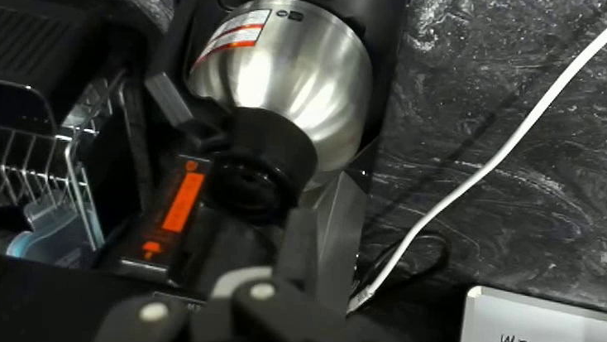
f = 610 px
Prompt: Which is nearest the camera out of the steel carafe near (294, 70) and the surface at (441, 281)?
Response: steel carafe near (294, 70)

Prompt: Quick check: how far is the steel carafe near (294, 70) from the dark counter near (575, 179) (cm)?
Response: 36.9

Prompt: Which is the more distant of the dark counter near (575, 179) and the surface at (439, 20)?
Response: dark counter near (575, 179)

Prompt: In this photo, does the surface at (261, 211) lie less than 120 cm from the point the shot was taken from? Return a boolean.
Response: true

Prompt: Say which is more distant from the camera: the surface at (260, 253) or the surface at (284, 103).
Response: surface at (284, 103)

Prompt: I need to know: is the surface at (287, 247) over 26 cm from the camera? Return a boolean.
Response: false

